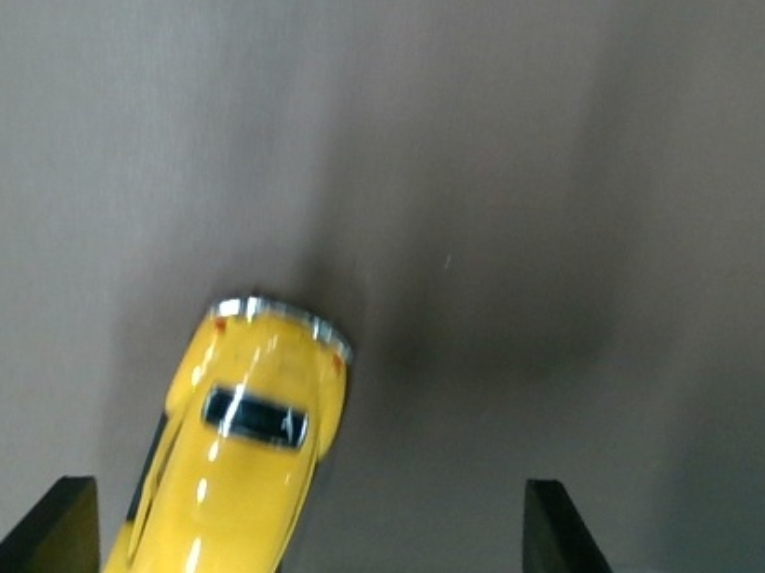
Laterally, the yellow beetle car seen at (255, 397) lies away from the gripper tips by 1.5 cm to the left.
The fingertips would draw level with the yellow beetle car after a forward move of 1.5 cm.
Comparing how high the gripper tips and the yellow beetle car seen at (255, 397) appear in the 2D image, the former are lower.
